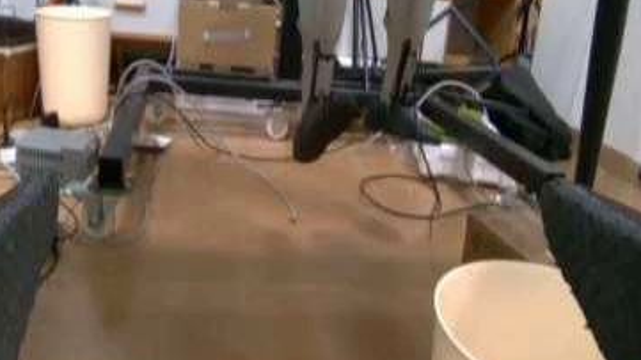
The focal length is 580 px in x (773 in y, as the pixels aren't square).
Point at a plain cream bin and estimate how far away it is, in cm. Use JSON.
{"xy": [73, 34], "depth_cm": 176.2}
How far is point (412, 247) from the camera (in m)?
1.304
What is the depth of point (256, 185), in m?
1.548
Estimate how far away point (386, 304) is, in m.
1.084
